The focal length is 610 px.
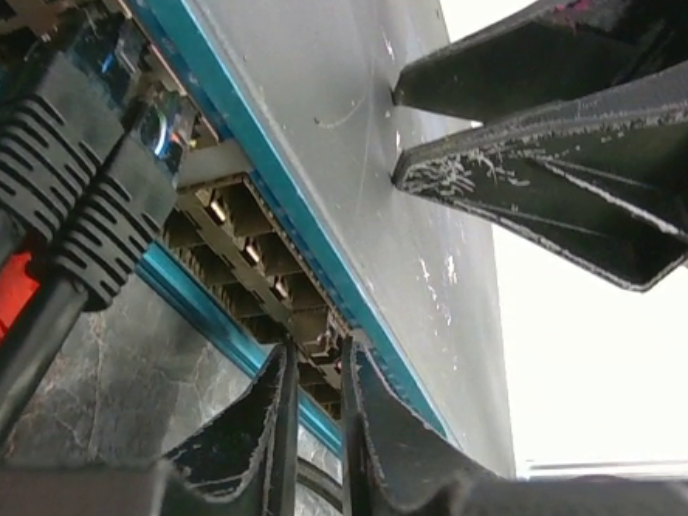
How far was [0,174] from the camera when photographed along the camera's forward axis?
65mm

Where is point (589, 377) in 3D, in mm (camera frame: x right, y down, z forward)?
(313, 153, 775)

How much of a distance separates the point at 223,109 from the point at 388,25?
0.136 m

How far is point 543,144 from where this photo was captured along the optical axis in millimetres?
158

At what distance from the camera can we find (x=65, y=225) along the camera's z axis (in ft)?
0.252

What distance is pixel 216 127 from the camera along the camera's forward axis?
100mm

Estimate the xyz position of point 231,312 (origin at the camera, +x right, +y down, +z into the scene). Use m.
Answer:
(-0.027, 0.013, 0.147)

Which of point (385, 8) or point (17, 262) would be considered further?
point (385, 8)

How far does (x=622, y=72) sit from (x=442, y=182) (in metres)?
0.072

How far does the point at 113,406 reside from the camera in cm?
11.5

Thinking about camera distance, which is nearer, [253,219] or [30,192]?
[30,192]

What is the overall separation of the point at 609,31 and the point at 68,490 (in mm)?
194

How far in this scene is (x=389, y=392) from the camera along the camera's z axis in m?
0.109

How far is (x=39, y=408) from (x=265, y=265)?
0.053 metres

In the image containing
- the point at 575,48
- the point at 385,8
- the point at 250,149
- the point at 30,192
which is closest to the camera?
the point at 30,192

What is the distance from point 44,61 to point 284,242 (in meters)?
0.063

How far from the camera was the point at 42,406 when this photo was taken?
99mm

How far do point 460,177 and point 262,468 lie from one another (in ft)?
0.372

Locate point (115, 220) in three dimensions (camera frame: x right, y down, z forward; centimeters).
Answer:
(-3.1, -0.5, 8.1)

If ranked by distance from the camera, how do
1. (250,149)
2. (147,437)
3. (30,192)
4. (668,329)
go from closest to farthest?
(30,192)
(250,149)
(147,437)
(668,329)

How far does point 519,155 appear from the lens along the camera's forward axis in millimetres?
162

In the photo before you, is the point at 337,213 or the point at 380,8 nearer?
the point at 337,213

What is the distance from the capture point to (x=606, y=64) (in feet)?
0.624
